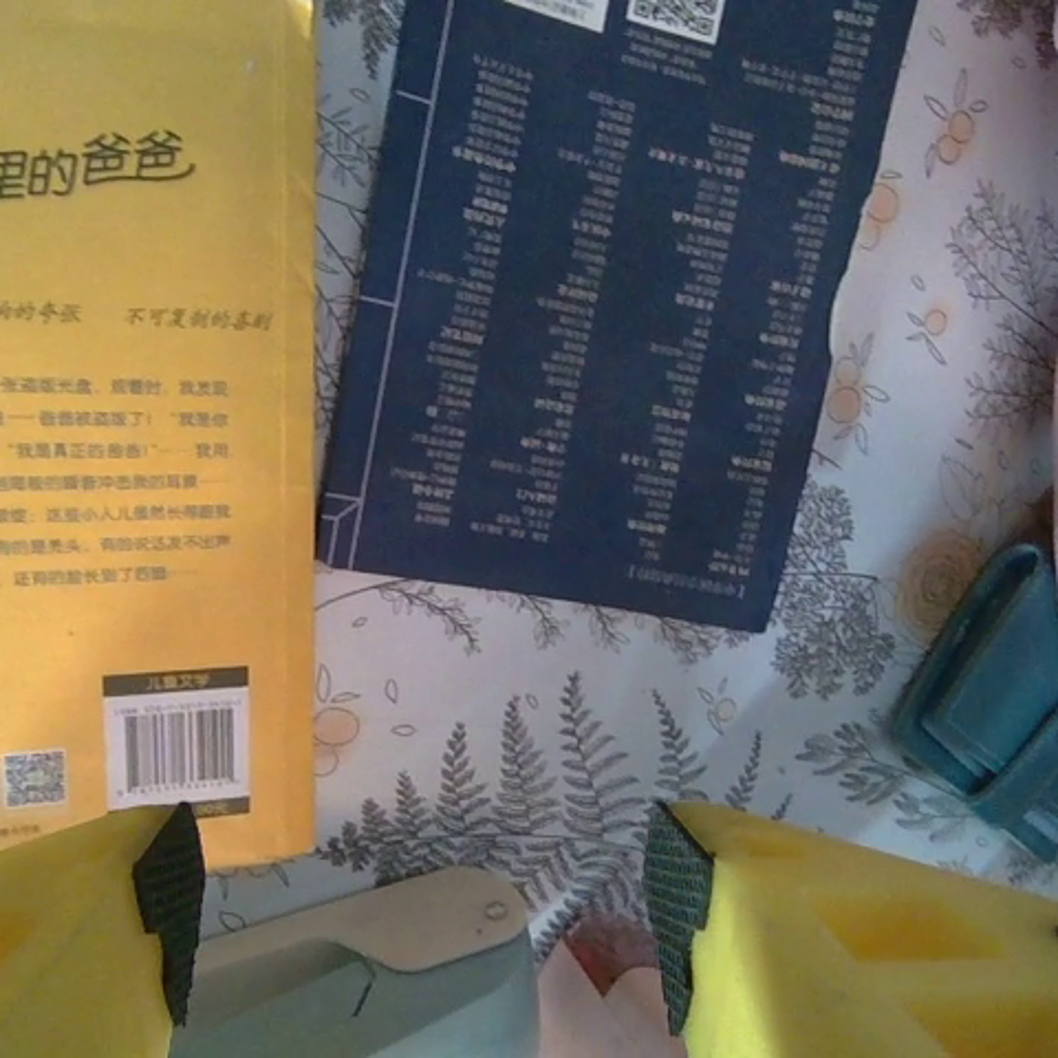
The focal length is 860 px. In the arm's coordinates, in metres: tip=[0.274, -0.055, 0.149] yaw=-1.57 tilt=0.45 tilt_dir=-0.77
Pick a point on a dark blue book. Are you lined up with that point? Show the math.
Dark blue book: pixel (624, 186)
Going straight down, the gripper lands at: (260, 608)
Offset right in the image ~ 0.098 m
Offset up in the image ~ 0.104 m
Image right, in the arm's axes = (cos(yaw), sin(yaw)) = (cos(-1.57), sin(-1.57)) = (0.001, -1.000)
Image up, in the arm's axes = (-sin(yaw), cos(yaw)) = (1.000, 0.001)
Move = offset right * image right + offset up * image up = 0.098 * (0.001, -1.000) + 0.104 * (1.000, 0.001) = (0.104, -0.098) m
Goal = tip + move = (0.274, -0.055) + (0.104, -0.098) = (0.378, -0.153) m
Distance to move = sqrt(0.104**2 + (-0.098)**2) = 0.143 m
Lined up (within 0.02 m)? 0.143 >= 0.02, so no
